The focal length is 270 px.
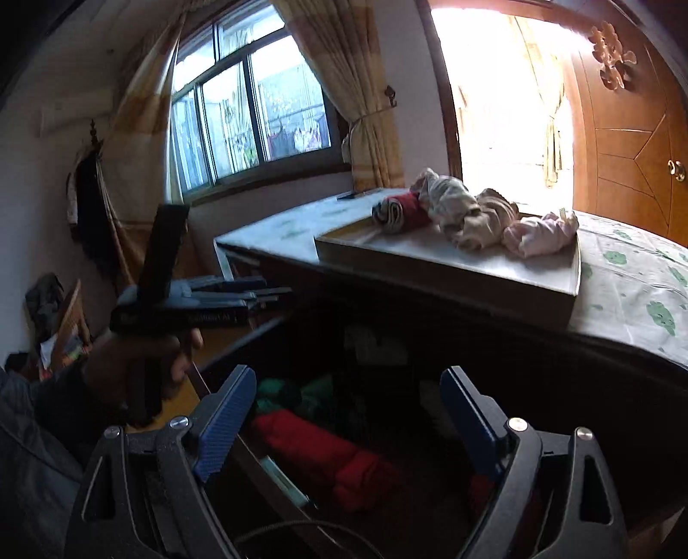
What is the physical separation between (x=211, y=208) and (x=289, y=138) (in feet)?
2.573

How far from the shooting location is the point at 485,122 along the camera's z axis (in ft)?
6.646

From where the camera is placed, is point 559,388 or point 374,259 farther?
point 374,259

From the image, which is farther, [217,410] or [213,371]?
[213,371]

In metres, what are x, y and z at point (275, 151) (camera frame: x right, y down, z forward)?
(-0.465, -0.938, 1.480)

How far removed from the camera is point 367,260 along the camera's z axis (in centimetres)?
28.4

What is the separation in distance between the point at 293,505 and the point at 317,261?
0.281 metres

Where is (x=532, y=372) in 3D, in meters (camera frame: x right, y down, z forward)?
(0.160, 0.065, 0.180)

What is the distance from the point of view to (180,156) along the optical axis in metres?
1.685

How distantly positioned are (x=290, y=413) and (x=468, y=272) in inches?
9.21

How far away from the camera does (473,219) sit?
29.0 centimetres

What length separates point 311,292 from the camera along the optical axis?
382 millimetres

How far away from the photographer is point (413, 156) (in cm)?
115.6

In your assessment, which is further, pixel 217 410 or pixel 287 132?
pixel 287 132

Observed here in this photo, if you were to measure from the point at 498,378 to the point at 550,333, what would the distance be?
0.077 metres

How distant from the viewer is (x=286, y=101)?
1.263 m

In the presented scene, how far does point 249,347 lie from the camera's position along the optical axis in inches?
12.95

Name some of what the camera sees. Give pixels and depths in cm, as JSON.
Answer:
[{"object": "open dark wooden drawer", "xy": [275, 469], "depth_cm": 17.7}]
